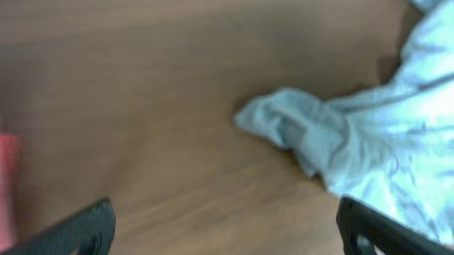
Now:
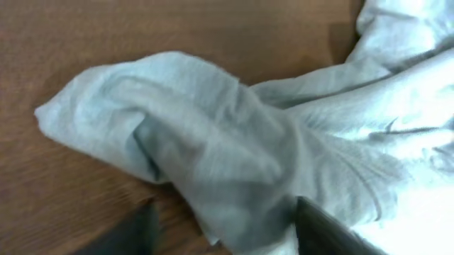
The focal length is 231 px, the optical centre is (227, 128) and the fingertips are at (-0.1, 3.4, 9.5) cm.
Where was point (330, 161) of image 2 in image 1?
[370, 138]
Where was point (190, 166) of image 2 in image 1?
[301, 137]
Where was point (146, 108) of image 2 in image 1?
[281, 114]
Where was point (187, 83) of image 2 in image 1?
[296, 103]
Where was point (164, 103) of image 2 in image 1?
[287, 112]
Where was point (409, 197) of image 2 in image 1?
[423, 161]
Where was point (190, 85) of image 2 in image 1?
[298, 104]
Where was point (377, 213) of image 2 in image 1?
[396, 163]
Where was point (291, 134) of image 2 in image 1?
[347, 126]
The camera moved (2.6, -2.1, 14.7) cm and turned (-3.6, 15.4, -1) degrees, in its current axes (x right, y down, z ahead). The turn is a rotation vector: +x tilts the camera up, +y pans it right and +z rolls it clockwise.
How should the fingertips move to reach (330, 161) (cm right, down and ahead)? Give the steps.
Same point in image 1: (370, 138)
Lens distortion: small
With the camera's turn undone = (370, 138) rotated by (3.6, -15.4, 1) degrees = (295, 125)
Disparity in y = 125 - 161 = -36 px
Pixels from centre = 125 - 128 = -3 px
Depth = (focal length × move down - pixels from centre × move ahead) / disparity = (231 × (-2.1) - (-3) × 14.7) / (-36) = (-485.1 - (-44.1)) / (-36) = -441 / (-36) = 12.2 cm
Right of the camera = (x - centre x) × depth / focal length = (330 - 227) × 12.2 / 231 = 5.4 cm
Down from the camera = (y - centre y) × depth / focal length = (161 - 128) × 12.2 / 231 = 1.7 cm
Offset = (right, down, depth) - fingertips = (5.4, 1.7, 12.2) - (-0.1, 3.4, 9.5) = (5.5, -1.7, 2.7) cm
Between the fingers? no
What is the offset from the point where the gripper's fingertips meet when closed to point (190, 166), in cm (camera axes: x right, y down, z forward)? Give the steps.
Same point in image 1: (301, 137)
Lens distortion: small
With the camera's turn undone = (301, 137) rotated by (3.6, -15.4, 1) degrees = (236, 123)
Disparity in x = 236 - 190 = 46 px
Pixels from centre = 236 - 227 = 9 px
Depth = (focal length × move right - pixels from centre × move ahead) / disparity = (231 × 2.6 - 9 × 14.7) / 46 = (600.6 - 132.3) / 46 = 468.3 / 46 = 10.2 cm
Right of the camera = (x - centre x) × depth / focal length = (190 - 227) × 10.2 / 231 = -1.6 cm
Down from the camera = (y - centre y) × depth / focal length = (166 - 128) × 10.2 / 231 = 1.7 cm
Offset = (right, down, depth) - fingertips = (-1.6, 1.7, 10.2) - (-0.1, 3.4, 9.5) = (-1.5, -1.7, 0.7) cm
Between the fingers? maybe
